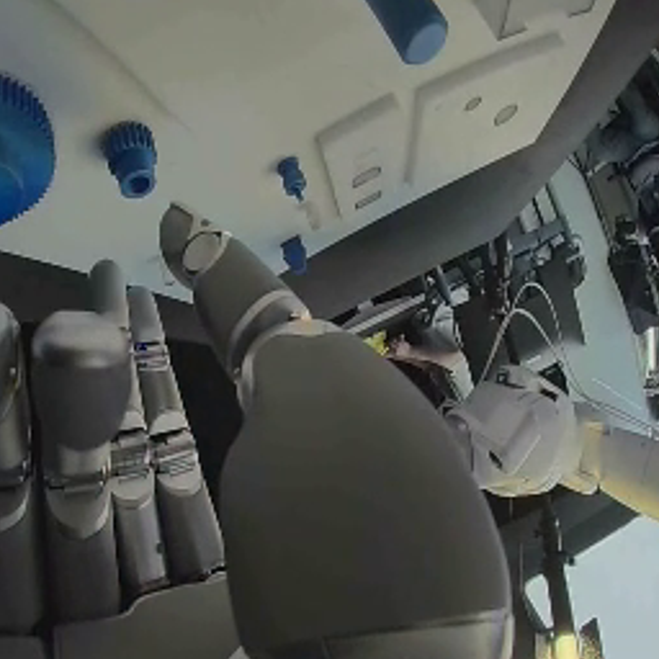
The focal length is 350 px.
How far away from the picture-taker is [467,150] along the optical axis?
0.279 meters

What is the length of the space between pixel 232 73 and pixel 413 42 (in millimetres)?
71

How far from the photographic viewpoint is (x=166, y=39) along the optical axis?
91 mm

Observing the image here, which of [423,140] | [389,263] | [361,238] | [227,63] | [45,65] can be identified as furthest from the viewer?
[389,263]

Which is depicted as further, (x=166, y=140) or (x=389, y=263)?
(x=389, y=263)

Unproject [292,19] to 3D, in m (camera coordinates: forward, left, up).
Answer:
(0.112, 0.008, 0.092)

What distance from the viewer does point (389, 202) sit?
0.315 metres

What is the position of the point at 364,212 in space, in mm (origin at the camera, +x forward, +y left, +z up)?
(309, -33, 83)

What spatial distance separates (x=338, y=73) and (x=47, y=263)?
7.28 inches

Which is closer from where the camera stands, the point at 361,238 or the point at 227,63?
the point at 227,63

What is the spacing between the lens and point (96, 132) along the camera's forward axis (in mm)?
111

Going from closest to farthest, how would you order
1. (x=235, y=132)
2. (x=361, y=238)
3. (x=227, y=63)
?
(x=227, y=63)
(x=235, y=132)
(x=361, y=238)

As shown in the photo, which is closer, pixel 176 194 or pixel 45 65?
pixel 45 65

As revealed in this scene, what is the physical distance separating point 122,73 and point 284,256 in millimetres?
211

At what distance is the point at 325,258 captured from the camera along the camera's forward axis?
1.279 ft

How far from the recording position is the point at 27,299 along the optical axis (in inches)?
7.10

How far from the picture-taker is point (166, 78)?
0.104 meters

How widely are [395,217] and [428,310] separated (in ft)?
4.449

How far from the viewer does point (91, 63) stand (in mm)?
87

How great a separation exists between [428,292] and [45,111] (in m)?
1.630

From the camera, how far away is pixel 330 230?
1.059 feet

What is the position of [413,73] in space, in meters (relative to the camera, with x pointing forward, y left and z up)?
(0.178, -0.051, 0.112)

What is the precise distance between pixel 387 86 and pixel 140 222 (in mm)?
152
